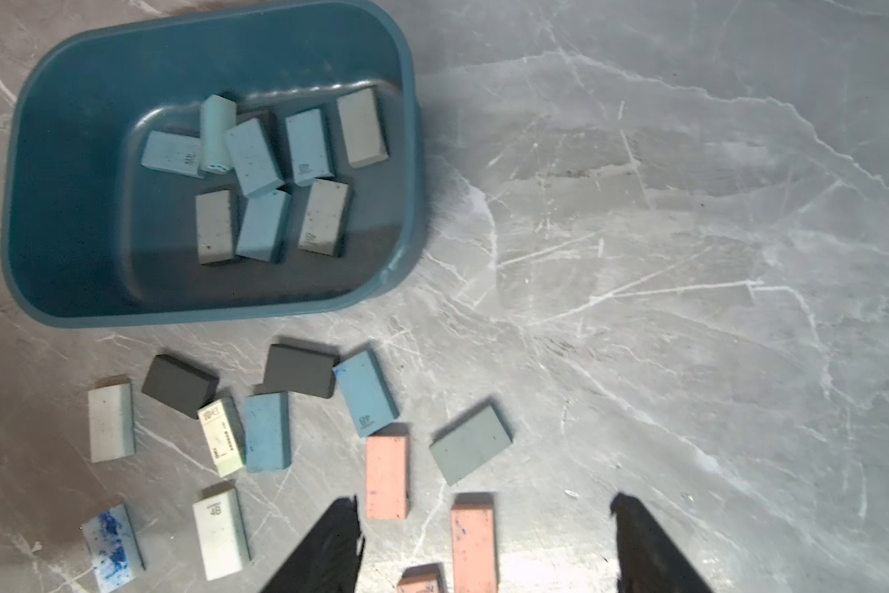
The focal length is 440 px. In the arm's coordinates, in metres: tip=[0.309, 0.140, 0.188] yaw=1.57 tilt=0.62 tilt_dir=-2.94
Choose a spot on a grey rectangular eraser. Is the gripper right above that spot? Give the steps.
Grey rectangular eraser: at (178, 385)
Where the gripper would land: (531, 405)
Error right in the picture ≈ -0.229 m
Error up in the picture ≈ 0.009 m
Picture right, in the arm's axes = (cos(yaw), sin(yaw)) = (cos(1.57), sin(1.57)) = (0.001, 1.000)
Picture up, in the arm's axes = (-sin(yaw), cos(yaw)) = (-1.000, 0.001)
Move = error right · picture right + error up · picture up = -0.229 · (0.001, 1.000) + 0.009 · (-1.000, 0.001) = (-0.009, -0.229) m
New position = tip + move = (0.309, 0.140) + (-0.009, -0.229) = (0.300, -0.089) m
Length of the move = √((-0.009)² + (-0.229)²) = 0.229 m
Lined up (within 0.02 m)? 0.229 ≥ 0.02, so no
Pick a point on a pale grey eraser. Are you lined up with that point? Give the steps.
Pale grey eraser: at (326, 198)
Where the gripper would land: (531, 405)
Error right in the picture ≈ -0.130 m
Error up in the picture ≈ 0.121 m
Picture right, in the arm's axes = (cos(yaw), sin(yaw)) = (cos(1.57), sin(1.57)) = (0.001, 1.000)
Picture up, in the arm's axes = (-sin(yaw), cos(yaw)) = (-1.000, 0.001)
Move = error right · picture right + error up · picture up = -0.130 · (0.001, 1.000) + 0.121 · (-1.000, 0.001) = (-0.121, -0.130) m
New position = tip + move = (0.309, 0.140) + (-0.121, -0.130) = (0.188, 0.010) m
Length of the move = √((-0.121)² + (-0.130)²) = 0.178 m
Lined up (within 0.02 m)? 0.178 ≥ 0.02, so no
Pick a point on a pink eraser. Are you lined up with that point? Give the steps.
Pink eraser: at (388, 448)
Where the gripper would land: (531, 405)
Error right in the picture ≈ -0.085 m
Error up in the picture ≈ -0.023 m
Picture right, in the arm's axes = (cos(yaw), sin(yaw)) = (cos(1.57), sin(1.57)) = (0.001, 1.000)
Picture up, in the arm's axes = (-sin(yaw), cos(yaw)) = (-1.000, 0.001)
Move = error right · picture right + error up · picture up = -0.085 · (0.001, 1.000) + (-0.023) · (-1.000, 0.001) = (0.023, -0.085) m
New position = tip + move = (0.309, 0.140) + (0.023, -0.085) = (0.332, 0.055) m
Length of the move = √(0.023² + (-0.085)²) = 0.088 m
Lined up (within 0.02 m)? 0.088 ≥ 0.02, so no
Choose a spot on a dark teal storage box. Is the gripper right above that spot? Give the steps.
Dark teal storage box: at (99, 244)
Where the gripper would land: (531, 405)
Error right in the picture ≈ -0.290 m
Error up in the picture ≈ 0.096 m
Picture right, in the arm's axes = (cos(yaw), sin(yaw)) = (cos(1.57), sin(1.57)) = (0.001, 1.000)
Picture up, in the arm's axes = (-sin(yaw), cos(yaw)) = (-1.000, 0.001)
Move = error right · picture right + error up · picture up = -0.290 · (0.001, 1.000) + 0.096 · (-1.000, 0.001) = (-0.096, -0.290) m
New position = tip + move = (0.309, 0.140) + (-0.096, -0.290) = (0.213, -0.150) m
Length of the move = √((-0.096)² + (-0.290)²) = 0.305 m
Lined up (within 0.02 m)? 0.305 ≥ 0.02, so no
